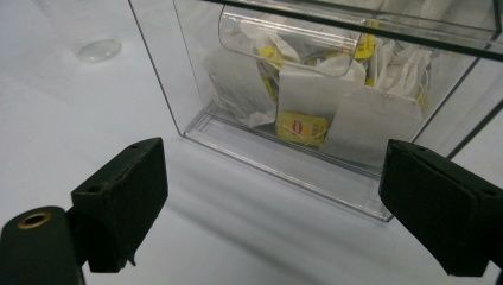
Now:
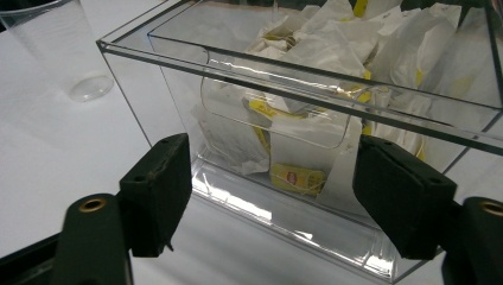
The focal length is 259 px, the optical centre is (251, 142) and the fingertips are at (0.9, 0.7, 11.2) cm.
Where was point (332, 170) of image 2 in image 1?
[336, 116]
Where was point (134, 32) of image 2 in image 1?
out of view
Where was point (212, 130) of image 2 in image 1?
[222, 82]
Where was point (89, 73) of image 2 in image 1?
[97, 36]
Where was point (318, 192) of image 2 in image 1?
[321, 142]
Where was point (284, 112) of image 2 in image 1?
[293, 59]
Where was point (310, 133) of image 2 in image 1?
[316, 79]
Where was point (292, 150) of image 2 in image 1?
[299, 96]
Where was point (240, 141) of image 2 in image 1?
[249, 92]
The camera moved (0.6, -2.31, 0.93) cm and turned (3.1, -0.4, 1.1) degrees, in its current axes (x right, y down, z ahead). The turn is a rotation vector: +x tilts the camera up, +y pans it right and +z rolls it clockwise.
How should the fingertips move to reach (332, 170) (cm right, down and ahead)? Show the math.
Match in image 1: (336, 116)
Lens distortion: small
Without the rotation = (336, 116) rotated by (-3.1, 0.4, -1.1) degrees = (337, 128)
Shift in y = 128 - 170 = -42 px
Pixels from centre = 128 - 142 = -14 px
Depth = (focal length * move down - pixels from centre * move ahead) / shift = (259 * (-2.31) - (-14) * 0.93) / (-42) = (-598.29 - (-13.02)) / (-42) = -585.27 / (-42) = 13.9 cm
Right of the camera = (x - centre x) * depth / focal length = (332 - 251) * 13.9 / 259 = 4.3 cm
Down from the camera = (y - centre y) * depth / focal length = (170 - 142) * 13.9 / 259 = 1.5 cm
From the fingertips = (right, down, depth) - fingertips = (4.3, 1.5, 13.9) - (0.9, 0.7, 11.2) = (3.4, 0.8, 2.7) cm
If I closed now, would that point be between the fingertips? no
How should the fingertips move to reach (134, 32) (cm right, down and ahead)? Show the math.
Match in image 1: out of view, so can't triangulate
Depth ~ 12.0 cm
Right of the camera = (x - centre x) * depth / focal length = (134 - 251) * 12.0 / 259 = -5.4 cm
Down from the camera = (y - centre y) * depth / focal length = (32 - 142) * 12.0 / 259 = -5.1 cm
From the fingertips = (right, down, depth) - fingertips = (-5.4, -5.1, 12.0) - (0.9, 0.7, 11.2) = (-6.3, -5.8, 0.8) cm
If I closed now, would that point be between the fingertips? no
